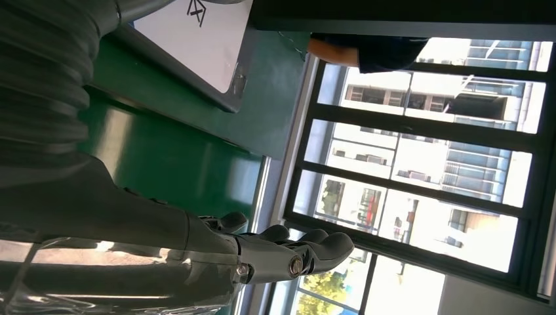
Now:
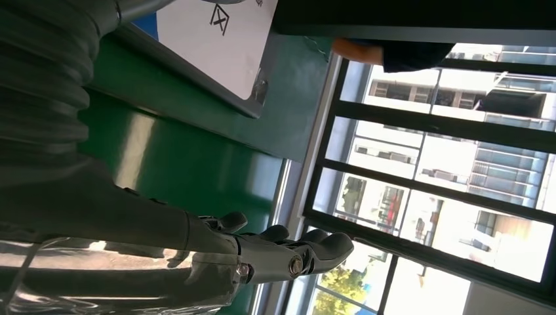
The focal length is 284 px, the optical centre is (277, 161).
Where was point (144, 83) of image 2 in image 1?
[120, 72]
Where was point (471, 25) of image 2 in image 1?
[437, 19]
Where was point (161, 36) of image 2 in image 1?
[137, 24]
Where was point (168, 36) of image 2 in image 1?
[145, 24]
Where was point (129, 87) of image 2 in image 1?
[104, 76]
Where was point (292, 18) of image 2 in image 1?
[269, 13]
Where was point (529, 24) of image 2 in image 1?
[487, 17]
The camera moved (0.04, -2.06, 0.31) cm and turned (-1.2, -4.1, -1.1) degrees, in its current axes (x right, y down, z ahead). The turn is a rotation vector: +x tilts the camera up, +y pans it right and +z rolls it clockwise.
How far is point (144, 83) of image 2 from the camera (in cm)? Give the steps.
Match in image 1: (120, 72)
Lens distortion: small
With the camera's turn undone = (120, 72) rotated by (1.2, 4.1, 1.1) degrees = (146, 66)
Disparity in y = 66 - 83 = -17 px
Pixels from centre = 66 - 161 = -95 px
Depth = (focal length * move down - pixels from centre * move ahead) / disparity = (284 * (-2.06) - (-95) * 0.31) / (-17) = (-585.04 - (-29.45)) / (-17) = -555.59 / (-17) = 32.7 cm
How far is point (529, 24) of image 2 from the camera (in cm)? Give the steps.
Match in image 1: (487, 17)
Lens distortion: small
With the camera's turn undone = (487, 17) rotated by (1.2, 4.1, 1.1) degrees = (526, 5)
Disparity in y = 5 - 24 = -19 px
Pixels from centre = 5 - 161 = -156 px
Depth = (focal length * move down - pixels from centre * move ahead) / disparity = (284 * (-2.06) - (-156) * 0.31) / (-19) = (-585.04 - (-48.36)) / (-19) = -536.68 / (-19) = 28.2 cm
